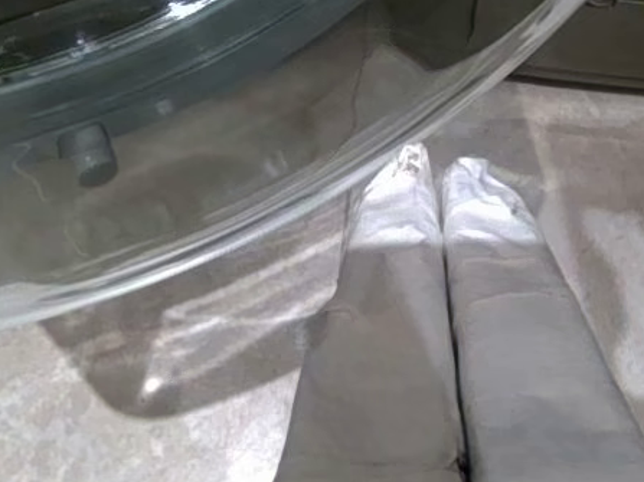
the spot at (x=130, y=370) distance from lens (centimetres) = 74.9
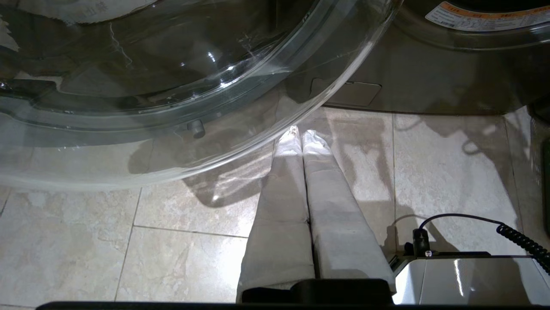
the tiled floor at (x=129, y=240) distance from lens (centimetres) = 70.4
